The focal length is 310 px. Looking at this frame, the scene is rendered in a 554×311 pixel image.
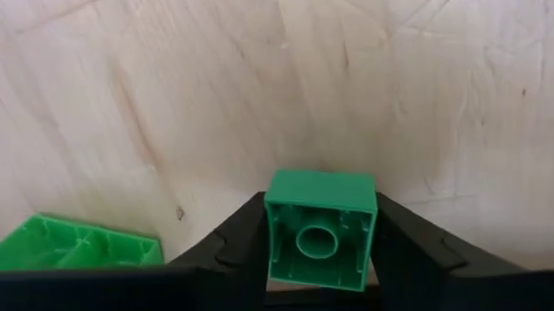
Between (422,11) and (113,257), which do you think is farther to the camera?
(113,257)

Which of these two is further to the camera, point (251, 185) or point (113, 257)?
point (113, 257)

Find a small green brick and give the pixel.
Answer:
[321,229]

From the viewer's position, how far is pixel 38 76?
98 mm

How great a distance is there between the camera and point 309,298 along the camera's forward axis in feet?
0.393

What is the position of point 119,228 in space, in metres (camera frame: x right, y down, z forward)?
(-0.058, 0.027, 0.118)

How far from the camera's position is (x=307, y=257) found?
0.299 ft

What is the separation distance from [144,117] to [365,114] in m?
0.067

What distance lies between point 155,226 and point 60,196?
0.121 feet

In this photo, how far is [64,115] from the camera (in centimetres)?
10.2

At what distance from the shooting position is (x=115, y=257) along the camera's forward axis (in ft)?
0.407

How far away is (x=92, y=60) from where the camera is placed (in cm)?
9.3

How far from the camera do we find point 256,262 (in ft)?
0.226

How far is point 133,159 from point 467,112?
4.03 inches

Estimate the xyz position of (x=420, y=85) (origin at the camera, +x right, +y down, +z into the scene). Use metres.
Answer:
(0.039, -0.019, 0.081)

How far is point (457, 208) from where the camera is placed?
9.4 centimetres

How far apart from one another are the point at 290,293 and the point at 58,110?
10.3cm

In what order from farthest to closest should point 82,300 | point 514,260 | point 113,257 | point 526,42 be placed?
1. point 113,257
2. point 514,260
3. point 526,42
4. point 82,300
